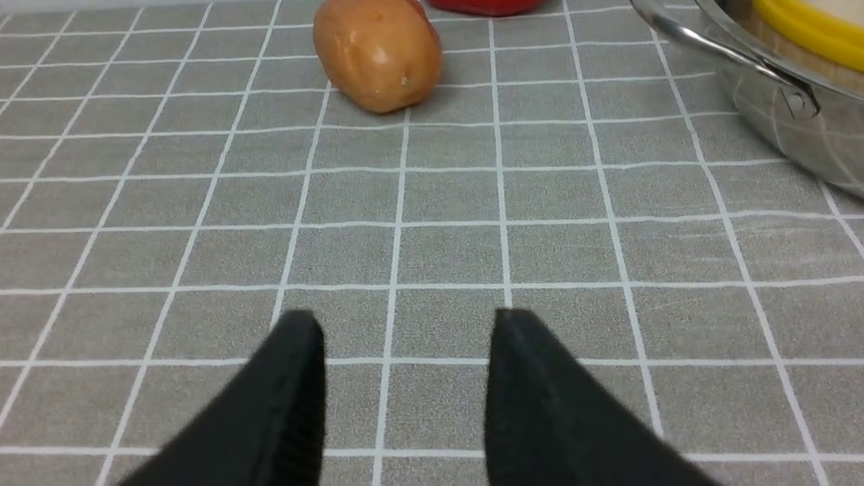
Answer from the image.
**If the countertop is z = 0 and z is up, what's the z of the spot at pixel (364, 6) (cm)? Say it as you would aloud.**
Five centimetres.

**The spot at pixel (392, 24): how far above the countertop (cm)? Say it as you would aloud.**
Five centimetres.

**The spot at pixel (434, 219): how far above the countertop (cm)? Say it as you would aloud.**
Zero centimetres.

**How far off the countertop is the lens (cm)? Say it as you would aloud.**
Twenty-five centimetres.

